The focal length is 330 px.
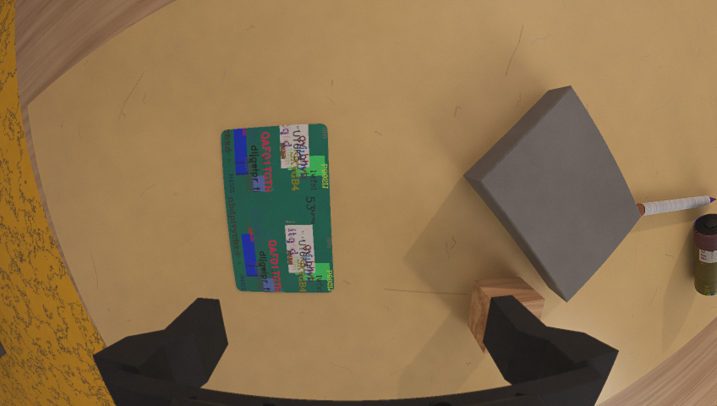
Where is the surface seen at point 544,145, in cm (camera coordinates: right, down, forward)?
(8.5, -2.6, 13.2)

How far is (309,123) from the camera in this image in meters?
0.152

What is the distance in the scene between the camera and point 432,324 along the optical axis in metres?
0.173

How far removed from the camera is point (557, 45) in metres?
0.144

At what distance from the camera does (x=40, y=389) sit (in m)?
1.125

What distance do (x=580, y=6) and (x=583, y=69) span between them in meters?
0.041

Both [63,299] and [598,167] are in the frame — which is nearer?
[598,167]

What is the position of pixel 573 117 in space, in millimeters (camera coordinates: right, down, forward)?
(103, -41, 130)

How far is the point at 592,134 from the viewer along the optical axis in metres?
0.131

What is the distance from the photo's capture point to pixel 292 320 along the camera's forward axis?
0.171 metres

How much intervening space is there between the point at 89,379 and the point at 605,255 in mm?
1942

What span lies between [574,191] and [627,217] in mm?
46

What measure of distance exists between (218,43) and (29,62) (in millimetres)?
174

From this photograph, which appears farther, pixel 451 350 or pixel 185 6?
pixel 451 350

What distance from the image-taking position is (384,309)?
0.170m

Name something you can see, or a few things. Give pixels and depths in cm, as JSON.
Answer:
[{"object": "card", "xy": [279, 207], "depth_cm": 15.9}, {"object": "box", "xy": [557, 191], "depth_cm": 13.6}, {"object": "battery", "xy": [705, 255], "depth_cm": 14.9}, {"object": "block", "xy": [495, 289], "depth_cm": 15.5}, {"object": "pen", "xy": [673, 205], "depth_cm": 15.4}]

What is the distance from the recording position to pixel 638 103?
5.87 inches

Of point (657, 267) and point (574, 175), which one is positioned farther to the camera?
point (657, 267)
